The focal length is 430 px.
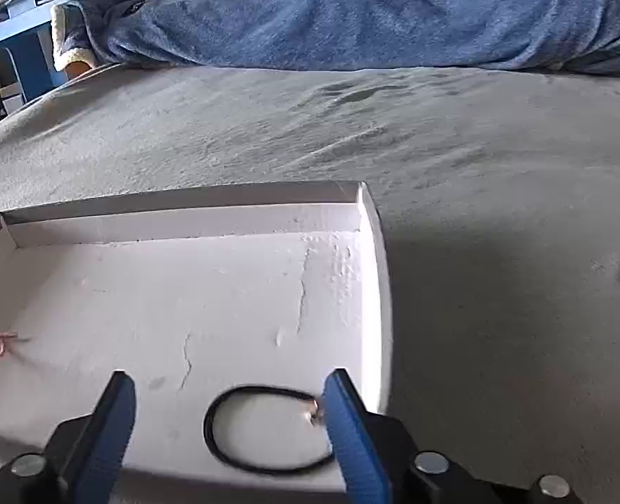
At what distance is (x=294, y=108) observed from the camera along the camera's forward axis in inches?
20.48

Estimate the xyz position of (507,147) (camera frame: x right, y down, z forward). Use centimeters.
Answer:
(20.4, -10.6, 40.0)

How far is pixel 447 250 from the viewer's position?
0.872 ft

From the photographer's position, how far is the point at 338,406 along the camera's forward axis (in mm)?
105

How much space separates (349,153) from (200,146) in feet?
0.541

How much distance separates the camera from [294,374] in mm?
189

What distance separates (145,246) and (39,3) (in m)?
1.447

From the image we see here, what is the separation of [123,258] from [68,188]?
196 millimetres

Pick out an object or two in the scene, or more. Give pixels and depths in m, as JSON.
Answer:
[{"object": "tray", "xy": [379, 307], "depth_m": 0.172}]

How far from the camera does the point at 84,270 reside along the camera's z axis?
0.268 metres

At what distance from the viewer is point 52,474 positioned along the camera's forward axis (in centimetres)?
6.2

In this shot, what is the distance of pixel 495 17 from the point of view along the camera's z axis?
2.285 feet

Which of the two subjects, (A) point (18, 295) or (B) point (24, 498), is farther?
(A) point (18, 295)

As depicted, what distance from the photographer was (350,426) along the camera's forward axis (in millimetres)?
95

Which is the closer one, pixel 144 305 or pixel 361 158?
pixel 144 305

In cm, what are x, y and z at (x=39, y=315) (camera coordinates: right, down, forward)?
(-16.9, 3.9, 23.2)

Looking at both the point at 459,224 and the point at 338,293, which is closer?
the point at 338,293

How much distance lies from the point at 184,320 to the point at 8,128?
2.017 ft
